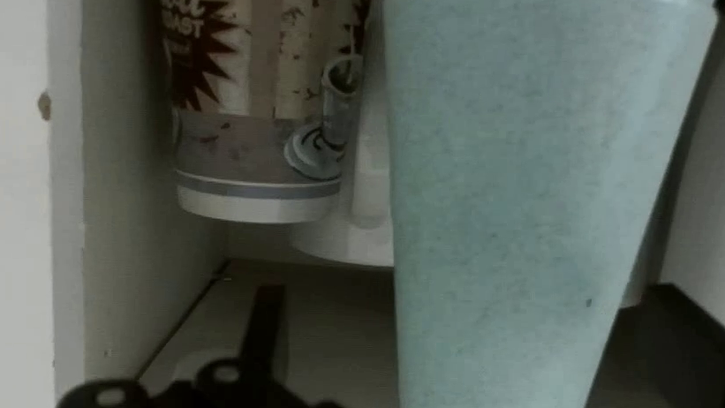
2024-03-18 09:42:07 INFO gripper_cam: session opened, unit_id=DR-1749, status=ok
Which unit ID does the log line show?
DR-1749
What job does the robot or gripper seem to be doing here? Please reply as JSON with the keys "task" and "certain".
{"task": "reaching into a cupboard to handle cup-like items", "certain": false}
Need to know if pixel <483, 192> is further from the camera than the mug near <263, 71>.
No
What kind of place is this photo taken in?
It looks like the inside of a pale cupboard or shelf compartment.
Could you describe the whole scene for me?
The view looks into a pale, dim compartment with dark gripper parts along the bottom. A tapered, speckled pale blue-green object fills much of the foreground. To its left is a patterned cup-like item with brown artwork and a white base, with something white behind it.
